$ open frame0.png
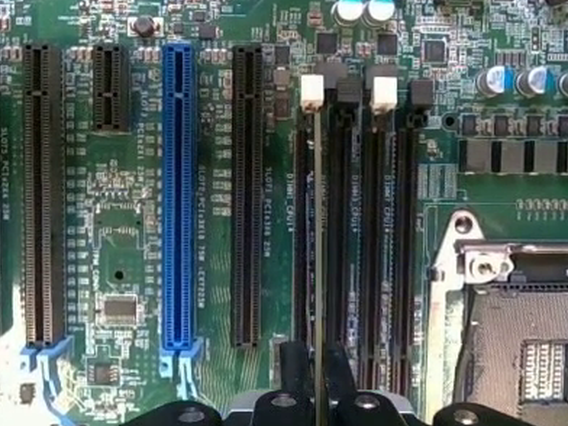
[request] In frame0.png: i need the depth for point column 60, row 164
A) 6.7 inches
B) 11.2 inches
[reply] A)
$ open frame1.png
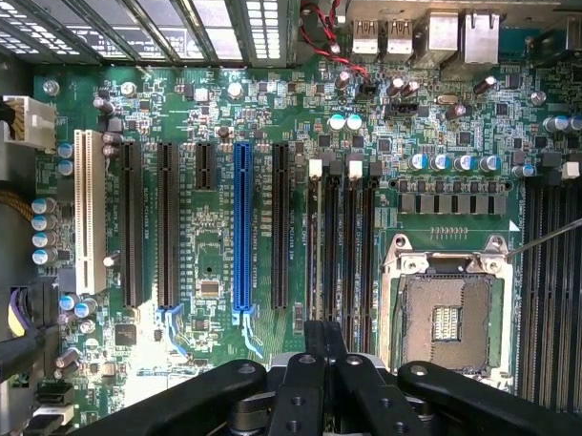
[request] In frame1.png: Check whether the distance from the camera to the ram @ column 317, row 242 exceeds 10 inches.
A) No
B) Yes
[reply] A)
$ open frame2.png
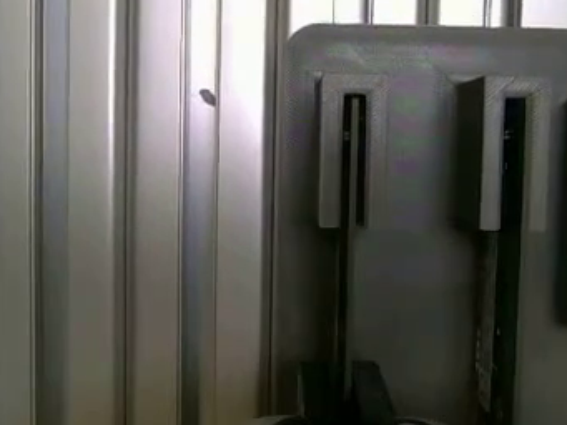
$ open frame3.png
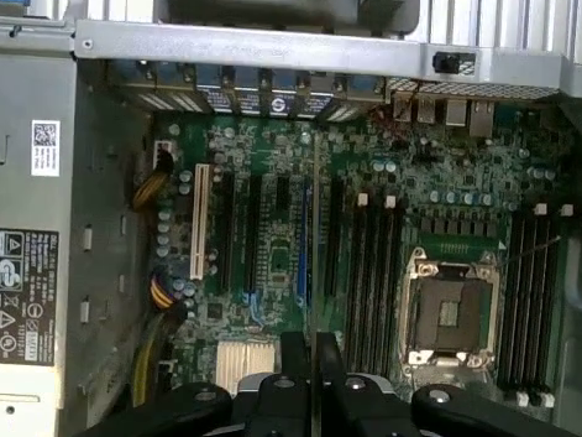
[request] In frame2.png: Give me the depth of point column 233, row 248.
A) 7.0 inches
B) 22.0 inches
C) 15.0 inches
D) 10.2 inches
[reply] A)
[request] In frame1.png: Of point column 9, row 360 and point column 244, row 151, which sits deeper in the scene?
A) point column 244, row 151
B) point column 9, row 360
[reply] A)
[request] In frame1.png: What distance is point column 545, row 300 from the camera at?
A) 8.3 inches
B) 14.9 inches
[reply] A)
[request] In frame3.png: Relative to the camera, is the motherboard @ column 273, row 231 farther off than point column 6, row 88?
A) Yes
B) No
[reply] A)
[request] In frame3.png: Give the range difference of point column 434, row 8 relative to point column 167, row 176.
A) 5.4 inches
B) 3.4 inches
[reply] B)
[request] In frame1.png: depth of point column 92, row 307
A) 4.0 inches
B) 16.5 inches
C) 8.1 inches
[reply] C)
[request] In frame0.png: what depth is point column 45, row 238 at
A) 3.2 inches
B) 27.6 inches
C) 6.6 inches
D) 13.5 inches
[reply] C)
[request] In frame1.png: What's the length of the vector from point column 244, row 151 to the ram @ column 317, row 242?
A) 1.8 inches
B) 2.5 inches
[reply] B)
